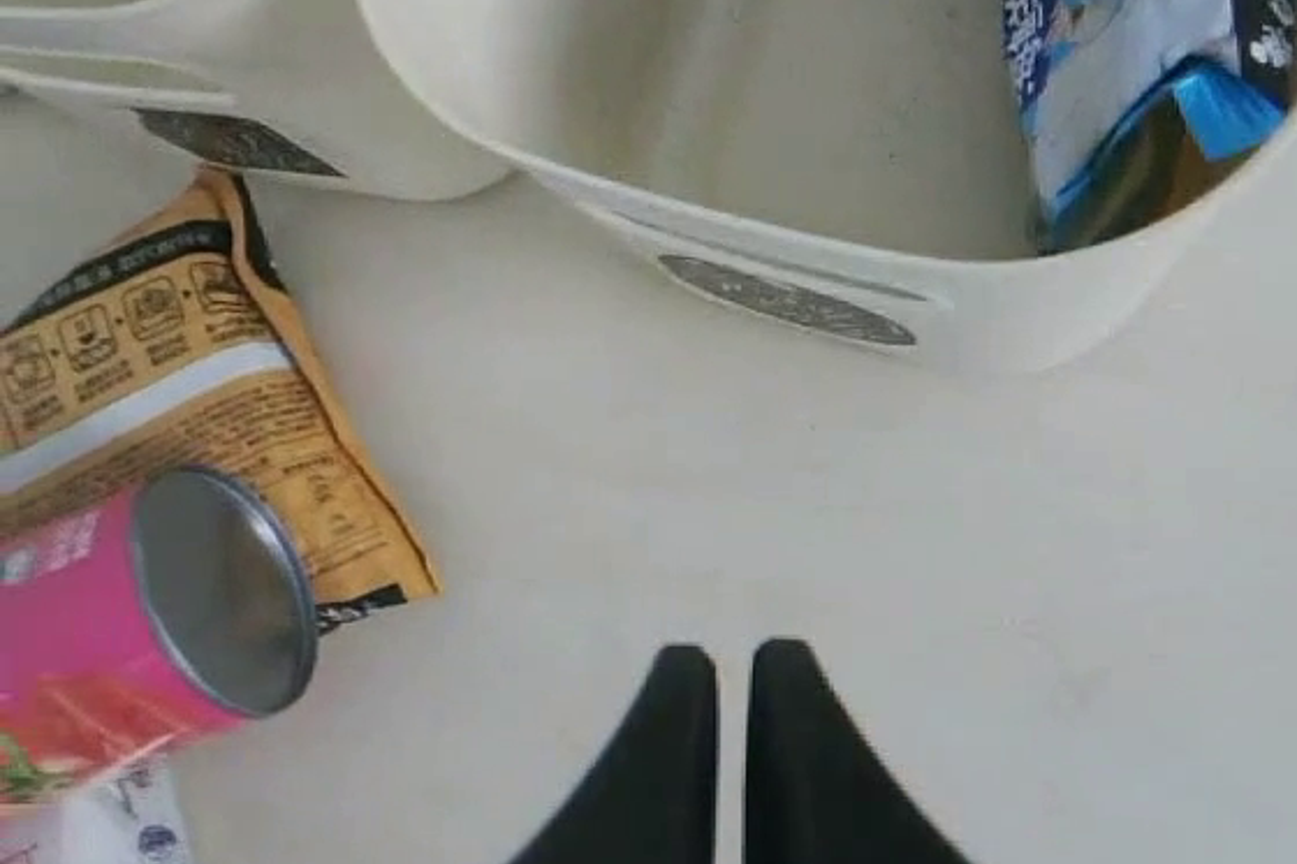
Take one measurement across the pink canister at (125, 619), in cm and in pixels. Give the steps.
Real size ≈ 6.0 cm
Edges: (86, 513), (172, 743)
Size in pixels = √((172 − 86)² + (743 − 513)²) = 246 px
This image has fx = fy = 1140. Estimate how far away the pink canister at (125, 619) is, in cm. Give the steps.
Depth = focal length × real size ÷ size in pixels = 1140 × 6.0 ÷ 246 = 27.8 cm
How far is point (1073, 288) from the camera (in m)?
0.206
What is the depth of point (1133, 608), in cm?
30.9
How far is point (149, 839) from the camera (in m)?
0.337
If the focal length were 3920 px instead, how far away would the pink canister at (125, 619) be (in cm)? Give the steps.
Depth = focal length × real size ÷ size in pixels = 3920 × 6.0 ÷ 246 = 95.6 cm
